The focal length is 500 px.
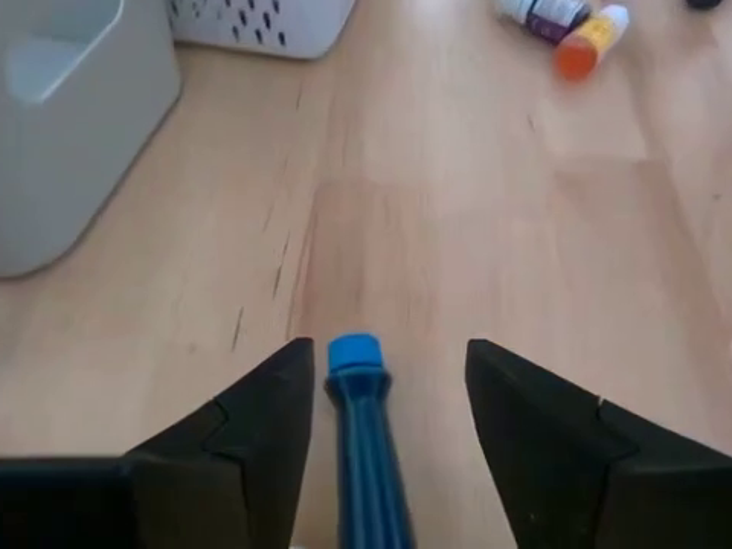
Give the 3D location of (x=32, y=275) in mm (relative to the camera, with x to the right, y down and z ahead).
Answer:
(-119, 0, 170)

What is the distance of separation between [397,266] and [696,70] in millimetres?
183

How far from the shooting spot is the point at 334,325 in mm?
164

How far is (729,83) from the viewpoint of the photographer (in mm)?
233

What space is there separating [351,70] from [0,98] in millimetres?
145

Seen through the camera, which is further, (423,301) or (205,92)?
(205,92)

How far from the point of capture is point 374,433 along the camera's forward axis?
128 millimetres

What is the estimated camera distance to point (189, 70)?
0.751ft

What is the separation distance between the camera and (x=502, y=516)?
0.136 metres

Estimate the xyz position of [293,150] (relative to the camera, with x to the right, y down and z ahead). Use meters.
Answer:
(-0.030, -0.051, 0.204)

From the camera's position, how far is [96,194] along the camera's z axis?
182mm

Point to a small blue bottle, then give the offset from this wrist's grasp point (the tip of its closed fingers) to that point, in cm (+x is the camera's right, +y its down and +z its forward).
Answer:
(365, 427), offset (-0.7, 2.0, 1.9)

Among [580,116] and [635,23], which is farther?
[635,23]

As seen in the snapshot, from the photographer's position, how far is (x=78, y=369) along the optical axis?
15.3 cm

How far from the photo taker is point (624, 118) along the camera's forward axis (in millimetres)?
219

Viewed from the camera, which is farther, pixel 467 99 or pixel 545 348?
pixel 467 99

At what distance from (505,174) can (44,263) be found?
0.176m

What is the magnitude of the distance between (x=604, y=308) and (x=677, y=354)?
0.085 feet
